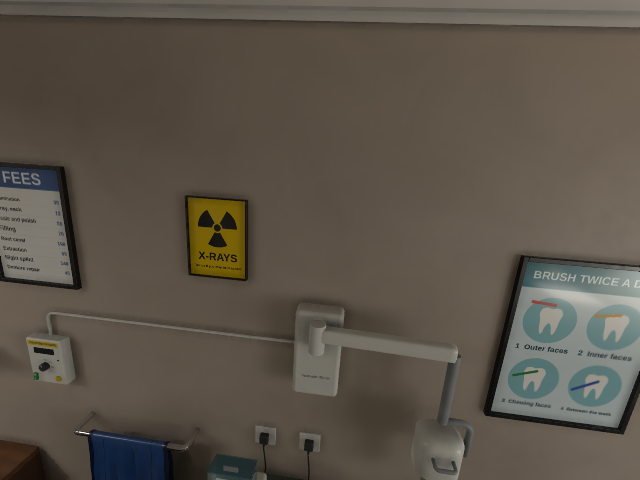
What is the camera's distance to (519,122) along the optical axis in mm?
834

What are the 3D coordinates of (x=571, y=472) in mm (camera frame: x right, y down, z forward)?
(920, 851, 1087)

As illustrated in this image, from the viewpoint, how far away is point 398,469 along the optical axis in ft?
3.840

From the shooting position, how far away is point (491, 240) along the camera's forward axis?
0.920 meters

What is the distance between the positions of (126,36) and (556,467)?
6.753 ft

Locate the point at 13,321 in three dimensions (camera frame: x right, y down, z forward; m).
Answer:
(-1.245, 0.331, 1.206)

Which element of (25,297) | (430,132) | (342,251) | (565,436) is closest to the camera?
(430,132)

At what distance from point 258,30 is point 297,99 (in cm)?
21.5

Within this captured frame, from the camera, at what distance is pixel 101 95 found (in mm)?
946

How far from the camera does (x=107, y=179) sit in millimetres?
1013

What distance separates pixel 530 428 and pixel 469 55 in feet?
4.109

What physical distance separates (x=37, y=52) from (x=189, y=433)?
4.845 feet

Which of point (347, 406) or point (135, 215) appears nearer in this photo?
point (135, 215)

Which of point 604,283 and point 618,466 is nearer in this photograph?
point 604,283

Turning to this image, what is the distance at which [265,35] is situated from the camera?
33.58 inches

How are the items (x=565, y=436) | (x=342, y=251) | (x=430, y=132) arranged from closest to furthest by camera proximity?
(x=430, y=132), (x=342, y=251), (x=565, y=436)

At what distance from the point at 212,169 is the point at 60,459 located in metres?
1.558

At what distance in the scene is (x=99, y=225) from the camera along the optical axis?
1058 millimetres

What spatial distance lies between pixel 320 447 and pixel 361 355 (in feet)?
1.495

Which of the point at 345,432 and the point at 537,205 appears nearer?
the point at 537,205

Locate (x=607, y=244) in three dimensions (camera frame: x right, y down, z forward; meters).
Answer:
(0.857, 0.013, 0.886)

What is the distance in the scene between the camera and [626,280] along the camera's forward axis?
89.5cm

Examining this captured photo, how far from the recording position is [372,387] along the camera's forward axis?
109.4 cm
